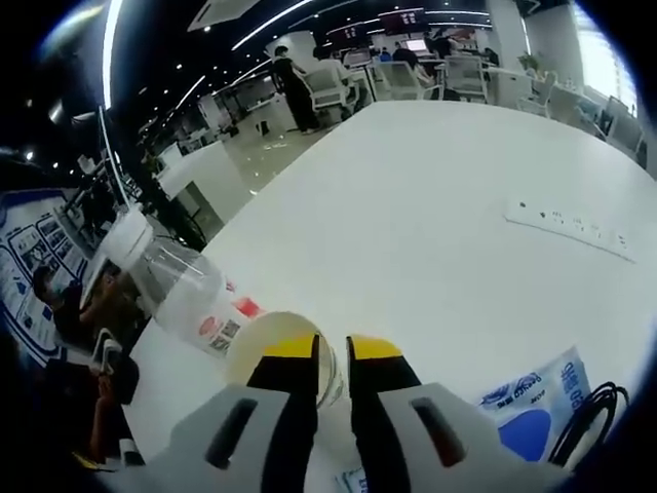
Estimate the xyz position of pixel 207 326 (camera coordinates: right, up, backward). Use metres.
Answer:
(-0.073, -0.049, -0.106)

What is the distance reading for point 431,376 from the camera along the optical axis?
133mm

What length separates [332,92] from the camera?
6.859 ft

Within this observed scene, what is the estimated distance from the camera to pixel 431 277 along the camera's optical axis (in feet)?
0.63

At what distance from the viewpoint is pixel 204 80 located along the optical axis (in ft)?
12.21

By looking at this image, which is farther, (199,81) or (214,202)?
(199,81)

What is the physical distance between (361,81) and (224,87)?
3948mm

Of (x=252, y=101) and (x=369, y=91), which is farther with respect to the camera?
(x=252, y=101)

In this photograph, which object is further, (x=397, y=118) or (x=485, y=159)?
(x=397, y=118)

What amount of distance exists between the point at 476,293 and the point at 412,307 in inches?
2.54

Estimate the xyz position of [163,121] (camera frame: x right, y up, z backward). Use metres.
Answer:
(-4.106, 2.956, -3.455)

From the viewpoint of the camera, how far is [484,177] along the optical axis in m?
0.26

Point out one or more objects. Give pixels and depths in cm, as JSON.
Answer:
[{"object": "white table", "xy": [431, 195], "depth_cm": 26.9}, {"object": "paper cup", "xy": [249, 351], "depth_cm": 10.9}]

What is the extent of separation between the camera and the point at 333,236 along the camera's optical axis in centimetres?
27.5

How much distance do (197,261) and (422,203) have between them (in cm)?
25.9

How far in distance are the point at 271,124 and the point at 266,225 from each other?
4811 millimetres

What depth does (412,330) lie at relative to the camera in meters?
0.17

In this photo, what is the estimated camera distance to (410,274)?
0.20m
